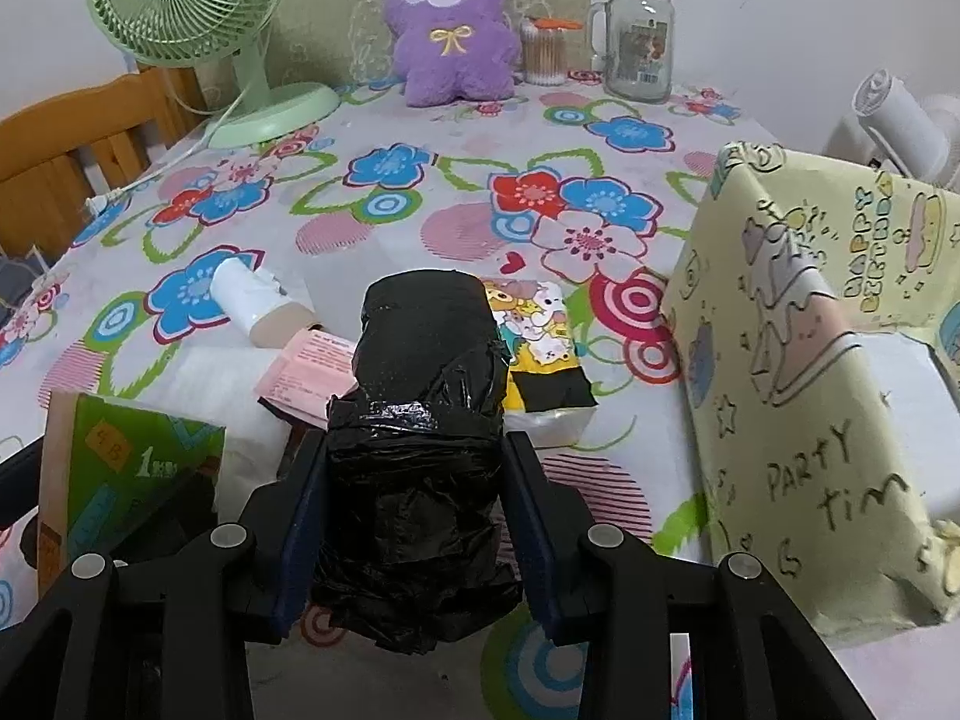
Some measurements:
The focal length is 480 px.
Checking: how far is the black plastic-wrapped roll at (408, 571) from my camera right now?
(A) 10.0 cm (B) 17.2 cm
A
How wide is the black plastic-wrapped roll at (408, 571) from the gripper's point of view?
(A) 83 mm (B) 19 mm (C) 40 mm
C
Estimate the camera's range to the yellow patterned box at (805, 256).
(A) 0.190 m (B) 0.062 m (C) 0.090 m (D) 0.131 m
C
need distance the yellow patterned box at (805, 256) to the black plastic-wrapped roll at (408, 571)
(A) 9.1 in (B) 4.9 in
B
